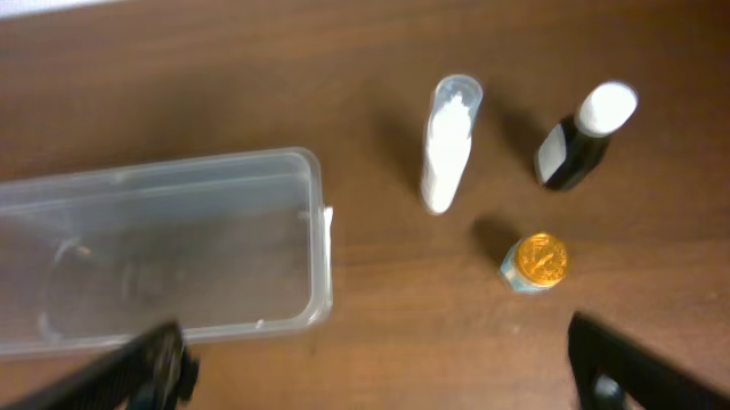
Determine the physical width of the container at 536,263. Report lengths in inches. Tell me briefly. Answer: The width of the container at 536,263 is 1.6 in.
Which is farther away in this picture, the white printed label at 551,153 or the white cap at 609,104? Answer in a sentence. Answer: Depth comparison of the white printed label at 551,153 and the white cap at 609,104: the farther is the white printed label.
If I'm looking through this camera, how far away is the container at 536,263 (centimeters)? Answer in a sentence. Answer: From where the picture was taken, the container at 536,263 is about 28.1 cm away.
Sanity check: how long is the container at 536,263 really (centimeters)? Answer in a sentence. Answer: The object referred to as the container at 536,263 is roughly 5.6 cm long.
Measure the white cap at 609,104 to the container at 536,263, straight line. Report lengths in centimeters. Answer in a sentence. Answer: The container at 536,263 lies at a distance from the white cap at 609,104 of about 12.4 cm.
